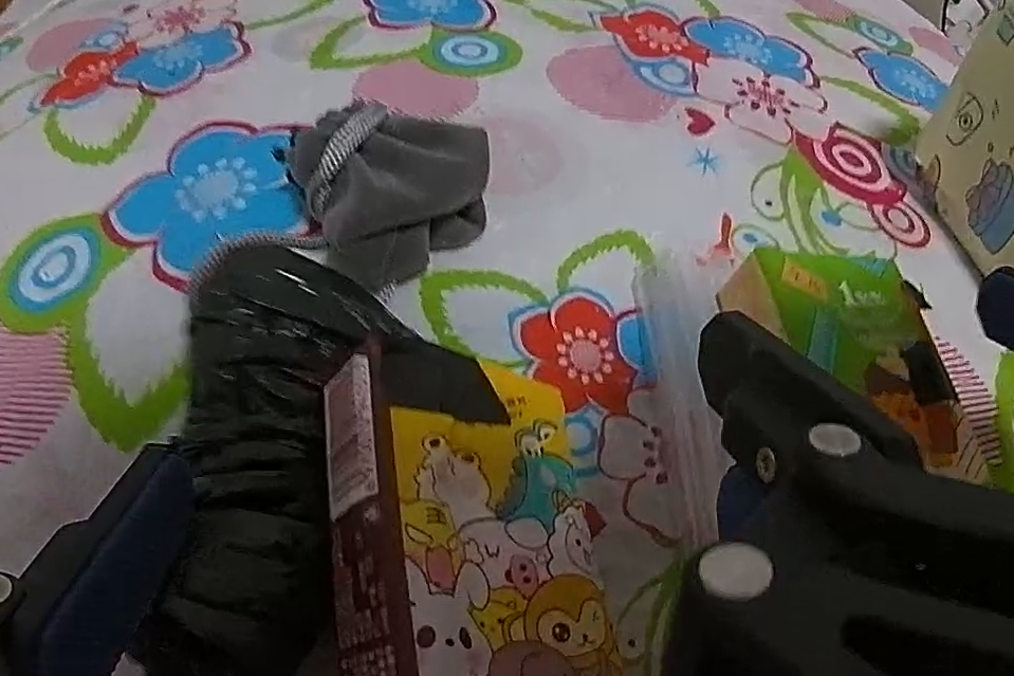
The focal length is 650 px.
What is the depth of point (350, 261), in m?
0.175
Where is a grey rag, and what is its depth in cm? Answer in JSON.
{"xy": [402, 201], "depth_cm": 17.8}
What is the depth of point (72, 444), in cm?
15.4
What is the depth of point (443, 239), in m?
0.201
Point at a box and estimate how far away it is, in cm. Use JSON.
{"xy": [473, 611], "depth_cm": 9.3}
